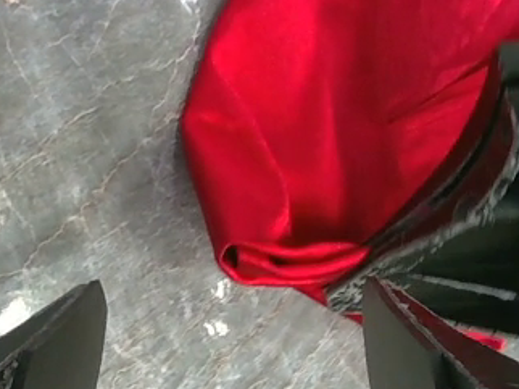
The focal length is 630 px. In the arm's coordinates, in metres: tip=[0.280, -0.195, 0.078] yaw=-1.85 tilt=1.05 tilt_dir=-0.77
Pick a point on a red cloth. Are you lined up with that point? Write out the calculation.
Red cloth: pixel (371, 7)
Where the gripper would land if lowered vertically: (95, 274)
Gap right in the picture: about 0.123 m
Gap up in the picture: about 0.108 m
Picture right, in the arm's axes = (cos(yaw), sin(yaw)) = (cos(-1.85), sin(-1.85)) = (-0.276, -0.961)
Picture up, in the arm's axes = (-sin(yaw), cos(yaw)) = (0.961, -0.276)
Move = gap right * picture right + gap up * picture up = 0.123 * (-0.276, -0.961) + 0.108 * (0.961, -0.276) = (0.070, -0.148) m
Target = tip + move = (0.280, -0.195) + (0.070, -0.148) = (0.350, -0.343) m
Distance to move = sqrt(0.070^2 + (-0.148)^2) = 0.164 m
Lined up (within 0.02 m)? 0.164 >= 0.02, so no
